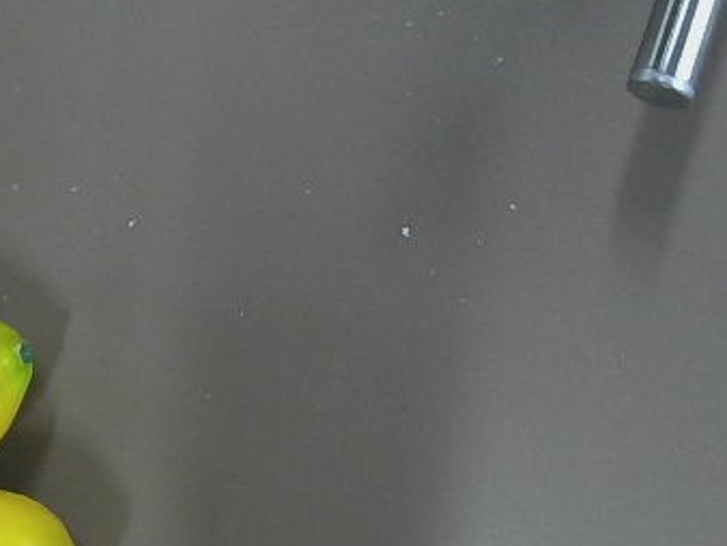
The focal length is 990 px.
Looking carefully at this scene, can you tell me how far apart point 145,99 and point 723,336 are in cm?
21.5

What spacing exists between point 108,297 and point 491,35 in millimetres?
162

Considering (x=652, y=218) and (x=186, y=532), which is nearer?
(x=652, y=218)

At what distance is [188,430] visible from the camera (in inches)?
13.90

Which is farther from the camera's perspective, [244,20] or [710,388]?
[244,20]

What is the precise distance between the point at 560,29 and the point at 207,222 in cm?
13.8

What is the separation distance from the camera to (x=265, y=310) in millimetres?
348

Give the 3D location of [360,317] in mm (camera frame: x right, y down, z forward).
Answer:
(-1, 15, 342)

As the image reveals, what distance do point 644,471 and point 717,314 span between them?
0.187 ft

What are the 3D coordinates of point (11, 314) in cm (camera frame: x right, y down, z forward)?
(-12.5, 1.5, 36.6)

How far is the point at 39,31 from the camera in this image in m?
0.37

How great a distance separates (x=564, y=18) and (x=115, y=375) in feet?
0.65

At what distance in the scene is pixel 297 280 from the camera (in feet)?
1.14

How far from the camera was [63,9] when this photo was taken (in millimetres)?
365

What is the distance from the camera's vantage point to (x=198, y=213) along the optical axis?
1.160ft

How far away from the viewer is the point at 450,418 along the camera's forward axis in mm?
335

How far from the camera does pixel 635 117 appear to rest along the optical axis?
0.32 m

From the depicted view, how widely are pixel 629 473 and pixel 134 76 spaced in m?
0.22

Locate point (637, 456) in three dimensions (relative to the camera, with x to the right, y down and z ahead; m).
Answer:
(0.090, 0.061, 0.322)

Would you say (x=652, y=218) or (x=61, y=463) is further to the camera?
(x=61, y=463)

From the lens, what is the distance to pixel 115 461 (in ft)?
1.18
